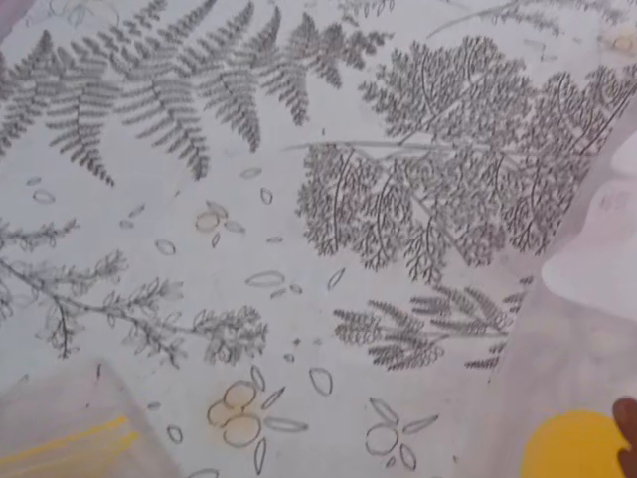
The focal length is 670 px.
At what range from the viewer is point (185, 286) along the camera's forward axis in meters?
0.217

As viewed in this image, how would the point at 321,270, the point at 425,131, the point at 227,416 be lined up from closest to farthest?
the point at 227,416 → the point at 321,270 → the point at 425,131

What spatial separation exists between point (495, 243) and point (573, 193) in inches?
1.17

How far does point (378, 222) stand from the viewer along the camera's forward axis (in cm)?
21.1

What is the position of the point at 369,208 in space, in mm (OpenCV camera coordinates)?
(17, -9, 216)

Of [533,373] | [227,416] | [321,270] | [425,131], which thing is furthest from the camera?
[425,131]

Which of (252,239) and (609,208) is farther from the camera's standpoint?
(252,239)

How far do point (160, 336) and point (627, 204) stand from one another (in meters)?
0.139

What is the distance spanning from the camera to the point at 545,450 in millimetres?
150

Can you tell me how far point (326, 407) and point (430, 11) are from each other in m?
0.161

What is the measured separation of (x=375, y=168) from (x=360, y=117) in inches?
0.96

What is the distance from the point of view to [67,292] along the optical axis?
229 millimetres

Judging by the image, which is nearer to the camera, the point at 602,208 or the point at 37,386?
the point at 602,208

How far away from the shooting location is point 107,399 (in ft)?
0.656

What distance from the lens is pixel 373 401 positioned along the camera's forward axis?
174 millimetres

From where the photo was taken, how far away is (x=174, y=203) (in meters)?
0.240

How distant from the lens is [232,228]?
226mm

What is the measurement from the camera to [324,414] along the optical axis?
0.176 m

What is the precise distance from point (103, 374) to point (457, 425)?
99 millimetres

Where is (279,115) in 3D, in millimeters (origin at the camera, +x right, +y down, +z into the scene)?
(-11, -40, 254)

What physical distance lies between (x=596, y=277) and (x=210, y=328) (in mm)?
110

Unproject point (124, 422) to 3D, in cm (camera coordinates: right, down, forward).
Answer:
(-4.7, 4.6, 19.4)
